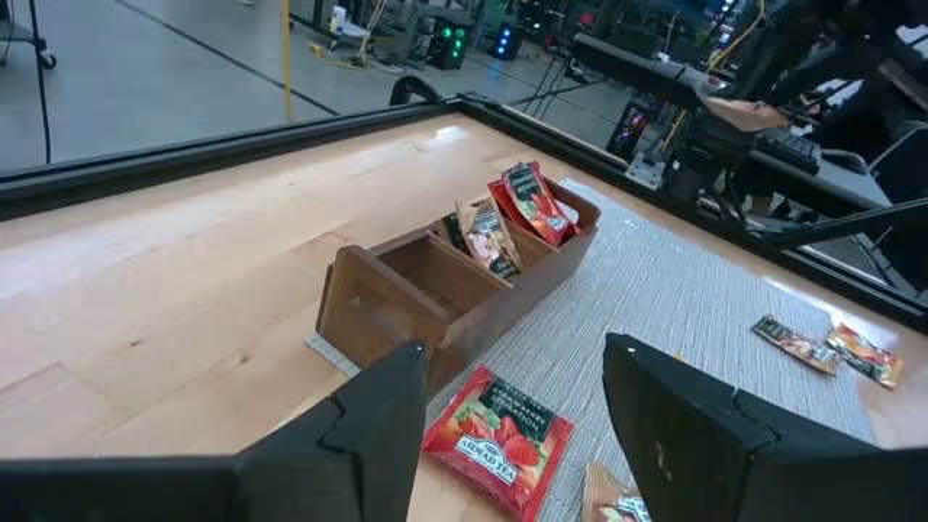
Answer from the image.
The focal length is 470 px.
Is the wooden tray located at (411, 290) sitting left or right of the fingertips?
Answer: left
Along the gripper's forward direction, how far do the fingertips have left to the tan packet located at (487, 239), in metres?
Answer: ~0.222 metres
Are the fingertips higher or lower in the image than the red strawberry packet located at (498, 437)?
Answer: higher
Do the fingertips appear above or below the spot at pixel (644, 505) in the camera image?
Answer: above
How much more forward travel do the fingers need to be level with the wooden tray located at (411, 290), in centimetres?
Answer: ~12.6 centimetres
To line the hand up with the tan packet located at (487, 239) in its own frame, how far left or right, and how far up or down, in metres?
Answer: right: 0.003 metres, down: 0.041 metres
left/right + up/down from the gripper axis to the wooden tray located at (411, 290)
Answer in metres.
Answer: left: 0.040 metres, down: 0.039 metres
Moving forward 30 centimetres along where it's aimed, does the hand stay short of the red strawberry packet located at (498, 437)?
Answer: nope
